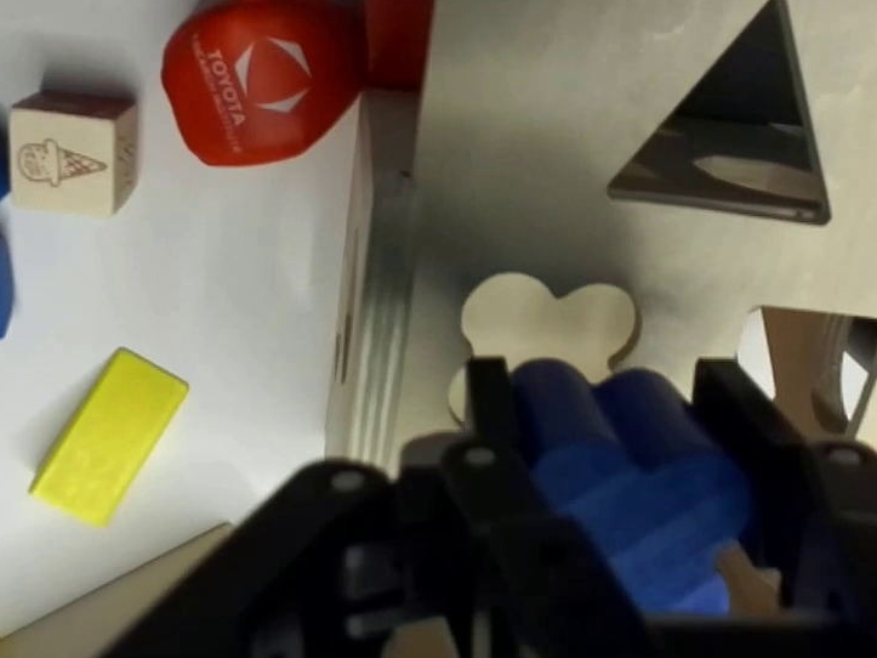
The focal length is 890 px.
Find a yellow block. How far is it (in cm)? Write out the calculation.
Pixel: (100, 452)
Edges: (64, 510), (153, 366)
Size in the image = √((153 - 64)² + (510 - 366)²) = 169 px
Real size ≈ 5.9 cm
Depth = focal length · real size / size in the image = 890 · 5.9 / 169 = 31.1 cm
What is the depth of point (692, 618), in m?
0.097
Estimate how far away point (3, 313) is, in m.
0.292
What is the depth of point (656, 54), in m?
0.161
